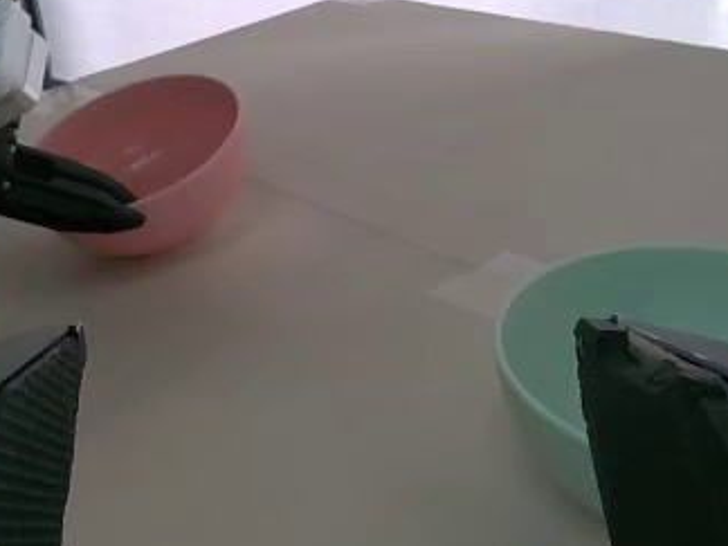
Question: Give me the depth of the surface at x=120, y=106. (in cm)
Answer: approximately 51.7 centimeters

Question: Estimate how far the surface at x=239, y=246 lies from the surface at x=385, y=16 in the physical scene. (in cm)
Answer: approximately 43.8 centimeters

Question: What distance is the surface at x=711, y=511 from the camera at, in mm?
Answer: approximately 76 millimeters

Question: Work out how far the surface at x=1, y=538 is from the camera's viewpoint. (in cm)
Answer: approximately 7.0 centimeters

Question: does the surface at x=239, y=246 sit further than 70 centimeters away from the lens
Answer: no

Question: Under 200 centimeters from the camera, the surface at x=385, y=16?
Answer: yes

